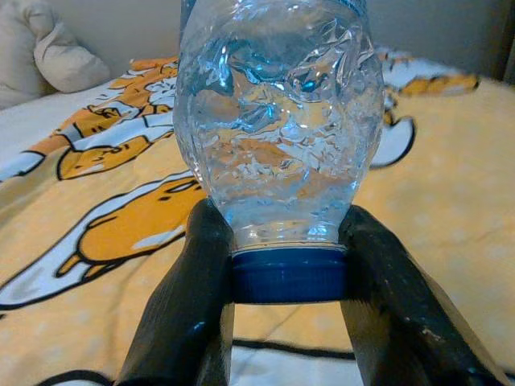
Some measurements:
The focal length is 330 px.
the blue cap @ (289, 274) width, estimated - 1.2 centimeters.
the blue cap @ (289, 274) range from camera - 7.0 centimeters.
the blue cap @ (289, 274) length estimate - 2.6 centimeters.
